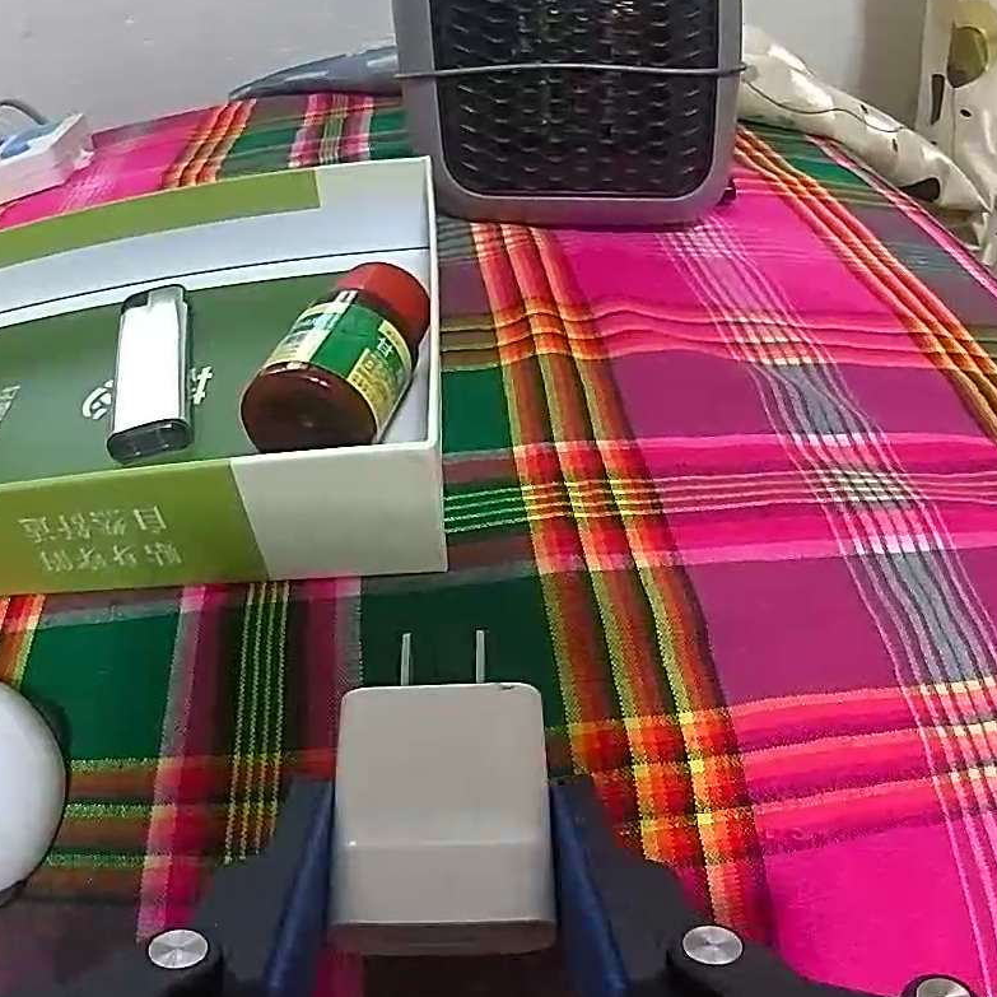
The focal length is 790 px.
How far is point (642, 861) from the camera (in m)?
0.095
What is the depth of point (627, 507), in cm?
16.9
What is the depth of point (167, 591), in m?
0.164
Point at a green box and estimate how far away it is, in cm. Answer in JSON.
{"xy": [237, 515], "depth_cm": 14.6}
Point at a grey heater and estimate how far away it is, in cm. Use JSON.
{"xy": [569, 21], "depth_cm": 19.3}
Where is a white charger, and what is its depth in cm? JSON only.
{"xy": [442, 807], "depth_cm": 11.0}
